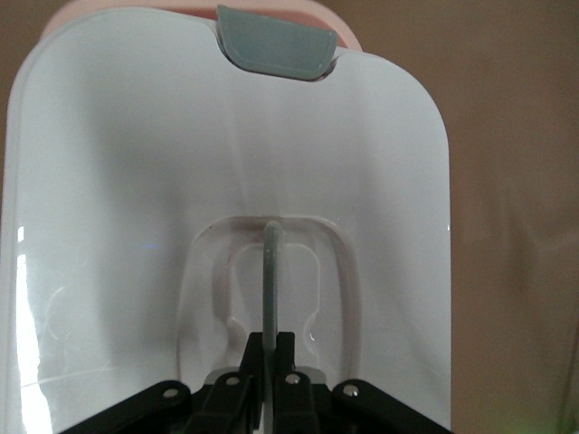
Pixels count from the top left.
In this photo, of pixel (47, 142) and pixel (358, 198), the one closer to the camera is pixel (47, 142).
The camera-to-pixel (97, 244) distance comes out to 6.8 inches.
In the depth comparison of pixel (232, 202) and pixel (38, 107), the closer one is pixel (38, 107).
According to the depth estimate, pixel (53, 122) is 6.3 inches from the camera.
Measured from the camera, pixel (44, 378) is 6.2 inches away.
